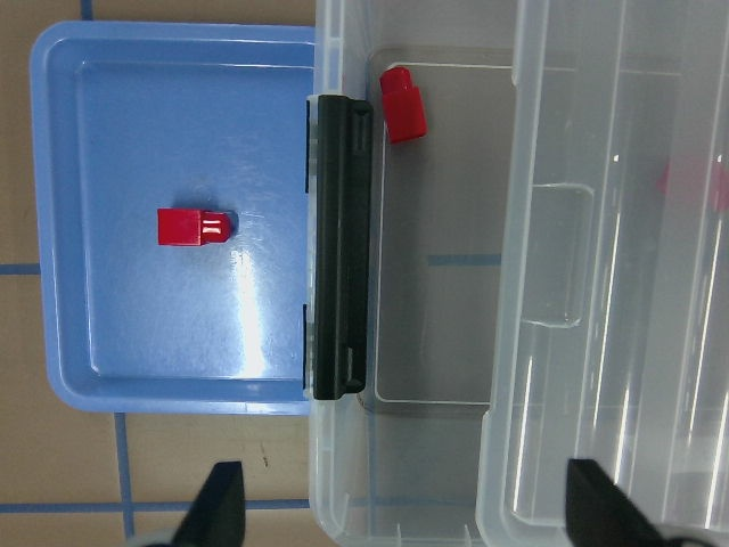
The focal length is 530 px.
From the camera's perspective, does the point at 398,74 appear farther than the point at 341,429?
Yes

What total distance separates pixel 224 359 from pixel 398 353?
160mm

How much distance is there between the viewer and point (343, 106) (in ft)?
0.967

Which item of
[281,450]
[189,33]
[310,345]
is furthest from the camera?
[281,450]

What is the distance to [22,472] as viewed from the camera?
502 mm

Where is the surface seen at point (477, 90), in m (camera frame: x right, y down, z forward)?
(0.094, -0.159, 0.458)

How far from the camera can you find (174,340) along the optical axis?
48.4 centimetres

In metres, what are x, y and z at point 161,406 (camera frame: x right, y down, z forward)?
(-0.184, 0.118, 0.467)

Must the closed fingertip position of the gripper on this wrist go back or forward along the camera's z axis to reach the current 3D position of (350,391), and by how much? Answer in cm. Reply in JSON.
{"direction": "forward", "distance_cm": 16.1}

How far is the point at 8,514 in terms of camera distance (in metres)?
0.508

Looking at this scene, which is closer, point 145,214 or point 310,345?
point 310,345

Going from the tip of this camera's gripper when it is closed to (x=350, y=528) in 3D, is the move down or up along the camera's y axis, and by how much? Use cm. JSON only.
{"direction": "down", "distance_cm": 10.4}

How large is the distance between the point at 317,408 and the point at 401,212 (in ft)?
0.693

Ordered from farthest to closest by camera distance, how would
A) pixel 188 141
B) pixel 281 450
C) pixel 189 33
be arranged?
pixel 281 450, pixel 188 141, pixel 189 33

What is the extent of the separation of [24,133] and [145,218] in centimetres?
12.7

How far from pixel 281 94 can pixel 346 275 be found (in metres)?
0.223

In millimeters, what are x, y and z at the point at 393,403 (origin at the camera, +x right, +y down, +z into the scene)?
(23, 123, 495)

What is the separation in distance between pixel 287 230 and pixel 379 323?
0.119 metres

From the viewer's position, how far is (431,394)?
49.4 cm

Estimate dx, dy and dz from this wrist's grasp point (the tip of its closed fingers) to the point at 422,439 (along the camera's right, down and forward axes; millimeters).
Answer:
(38, 99, 340)

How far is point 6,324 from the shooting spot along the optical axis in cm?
48.2

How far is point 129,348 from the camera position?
48.4cm

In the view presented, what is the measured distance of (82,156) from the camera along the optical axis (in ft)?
1.514

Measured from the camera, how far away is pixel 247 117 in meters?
0.460

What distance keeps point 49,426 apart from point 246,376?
0.194 metres

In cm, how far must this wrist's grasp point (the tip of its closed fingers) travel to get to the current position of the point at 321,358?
15.8
